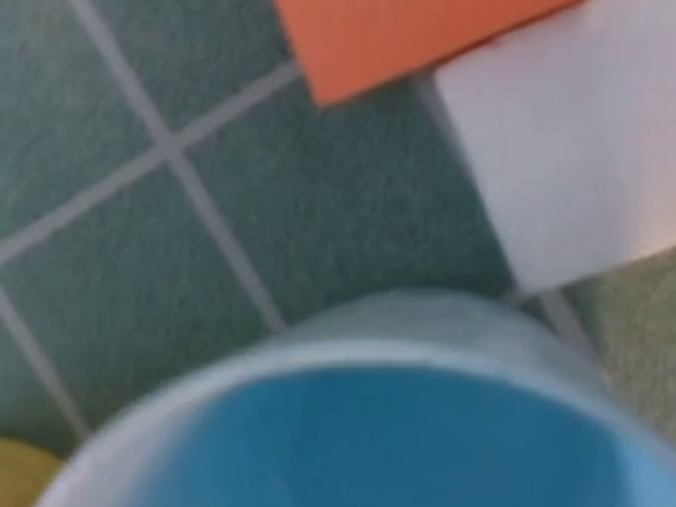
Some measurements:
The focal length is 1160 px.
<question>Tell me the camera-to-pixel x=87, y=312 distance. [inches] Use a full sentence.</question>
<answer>The estimated depth of pixel x=87, y=312 from the camera is 7.8 in.</answer>
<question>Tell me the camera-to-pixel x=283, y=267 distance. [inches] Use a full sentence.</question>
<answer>The estimated depth of pixel x=283, y=267 from the camera is 7.6 in.</answer>
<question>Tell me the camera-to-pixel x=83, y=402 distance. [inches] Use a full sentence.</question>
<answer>The estimated depth of pixel x=83, y=402 from the camera is 7.9 in.</answer>
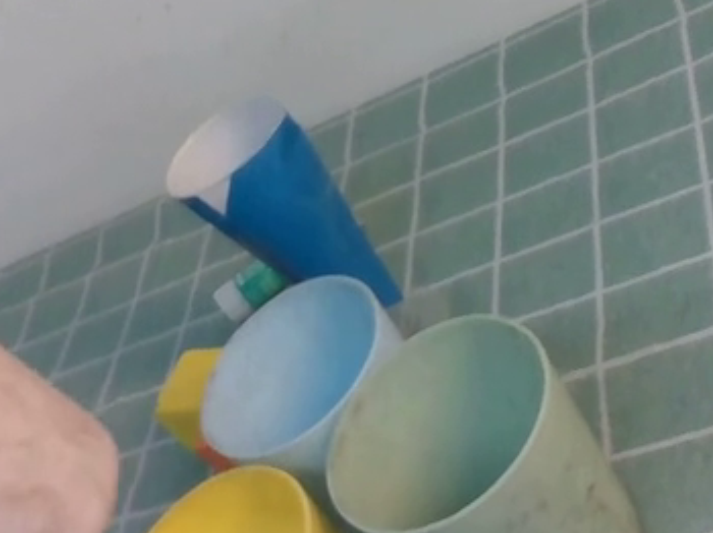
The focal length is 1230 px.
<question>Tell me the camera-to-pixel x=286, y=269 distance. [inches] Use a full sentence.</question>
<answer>The estimated depth of pixel x=286, y=269 from the camera is 18.8 in.</answer>
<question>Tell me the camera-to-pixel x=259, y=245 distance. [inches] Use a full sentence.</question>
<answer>The estimated depth of pixel x=259, y=245 from the camera is 18.3 in.</answer>
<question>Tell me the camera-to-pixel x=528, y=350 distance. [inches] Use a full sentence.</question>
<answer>The estimated depth of pixel x=528, y=350 from the camera is 13.8 in.</answer>
